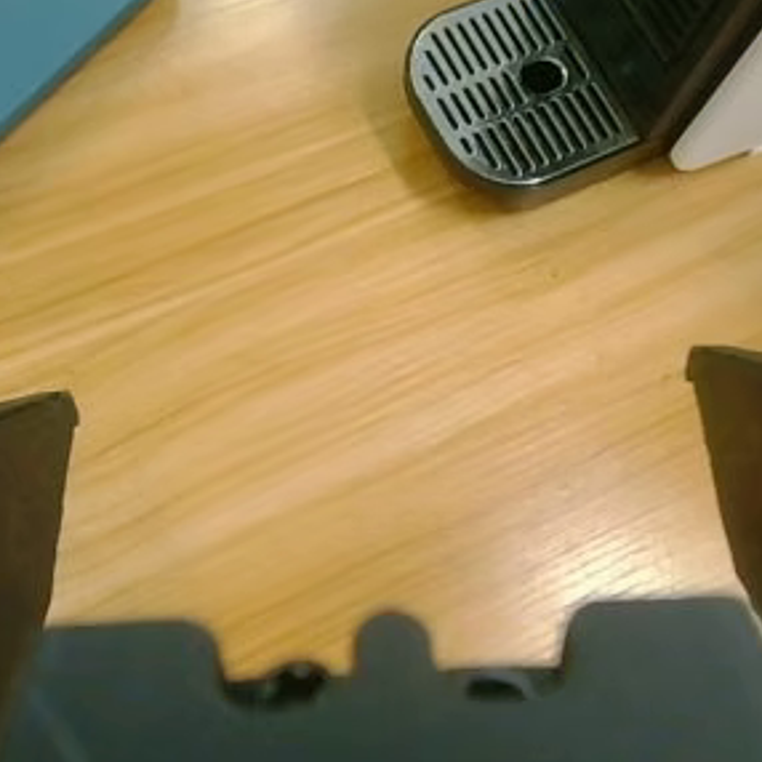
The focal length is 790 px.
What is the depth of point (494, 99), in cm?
30.9
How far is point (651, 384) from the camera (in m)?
0.316
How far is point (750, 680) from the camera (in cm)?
5.2
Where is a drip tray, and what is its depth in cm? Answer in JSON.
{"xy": [515, 102], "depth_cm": 31.1}
